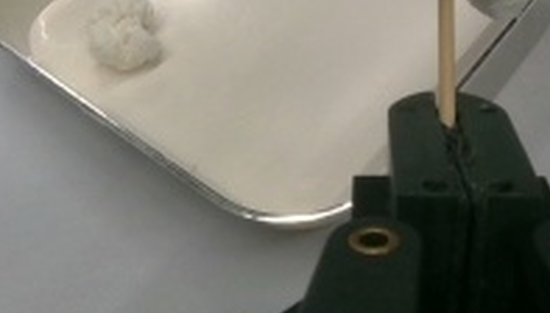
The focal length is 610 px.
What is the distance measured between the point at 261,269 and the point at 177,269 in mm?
22

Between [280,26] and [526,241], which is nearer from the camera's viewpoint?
[526,241]

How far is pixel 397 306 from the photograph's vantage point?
0.199ft

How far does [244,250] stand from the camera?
0.545 ft

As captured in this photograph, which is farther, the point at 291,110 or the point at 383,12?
the point at 383,12

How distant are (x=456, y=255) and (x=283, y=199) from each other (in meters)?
0.096

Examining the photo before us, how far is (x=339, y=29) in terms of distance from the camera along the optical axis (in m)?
0.206

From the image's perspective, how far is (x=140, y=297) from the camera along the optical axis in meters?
0.163

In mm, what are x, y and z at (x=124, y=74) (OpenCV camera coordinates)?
(-47, -27, 204)

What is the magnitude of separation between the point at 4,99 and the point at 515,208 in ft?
0.576

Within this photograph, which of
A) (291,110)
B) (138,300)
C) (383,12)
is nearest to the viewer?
(138,300)

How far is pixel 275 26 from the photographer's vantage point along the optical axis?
0.210 meters

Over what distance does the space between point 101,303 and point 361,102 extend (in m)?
0.091

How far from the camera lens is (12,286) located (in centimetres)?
16.9

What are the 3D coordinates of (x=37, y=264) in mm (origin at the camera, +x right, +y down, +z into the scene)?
(-60, 27, 171)

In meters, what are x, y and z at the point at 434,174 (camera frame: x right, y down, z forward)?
(0.022, 0.003, 0.082)

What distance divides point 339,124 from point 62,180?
0.080m

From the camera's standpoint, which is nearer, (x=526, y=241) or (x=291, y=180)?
(x=526, y=241)

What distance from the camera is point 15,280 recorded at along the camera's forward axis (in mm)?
169

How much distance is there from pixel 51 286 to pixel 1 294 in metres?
0.012

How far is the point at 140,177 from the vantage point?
18.3 centimetres

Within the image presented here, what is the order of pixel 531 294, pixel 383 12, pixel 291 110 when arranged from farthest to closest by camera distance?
pixel 383 12 → pixel 291 110 → pixel 531 294

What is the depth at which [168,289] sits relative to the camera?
0.163 m
